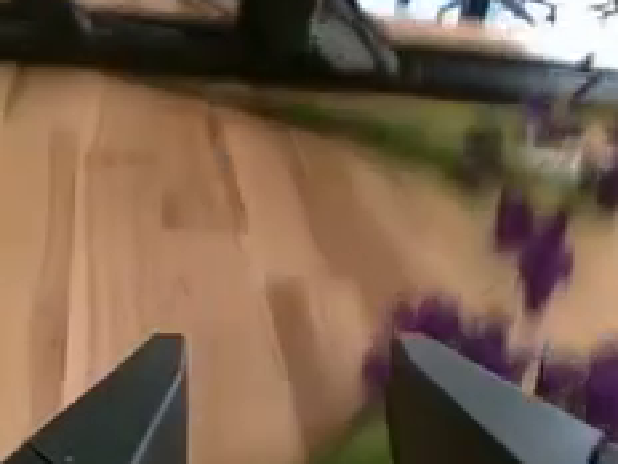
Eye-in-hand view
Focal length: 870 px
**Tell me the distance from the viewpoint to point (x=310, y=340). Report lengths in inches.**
14.8 inches

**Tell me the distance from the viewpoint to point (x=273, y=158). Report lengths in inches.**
20.0 inches

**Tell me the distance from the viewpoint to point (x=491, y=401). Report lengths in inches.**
3.4 inches

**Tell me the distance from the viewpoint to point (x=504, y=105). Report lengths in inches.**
25.1 inches

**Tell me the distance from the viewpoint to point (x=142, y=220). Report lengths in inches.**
16.7 inches

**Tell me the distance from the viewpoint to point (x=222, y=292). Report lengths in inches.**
15.4 inches

